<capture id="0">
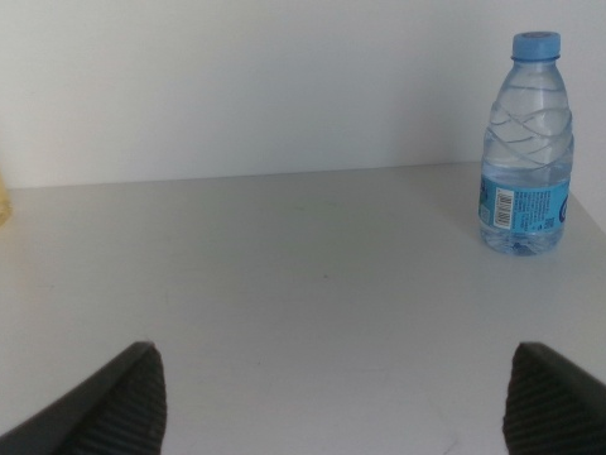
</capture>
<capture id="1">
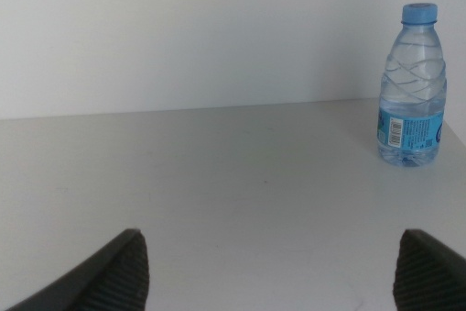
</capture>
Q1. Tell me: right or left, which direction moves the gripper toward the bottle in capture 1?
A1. right

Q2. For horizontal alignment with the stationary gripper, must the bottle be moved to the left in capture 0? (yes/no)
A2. yes

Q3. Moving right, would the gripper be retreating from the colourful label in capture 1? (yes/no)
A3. no

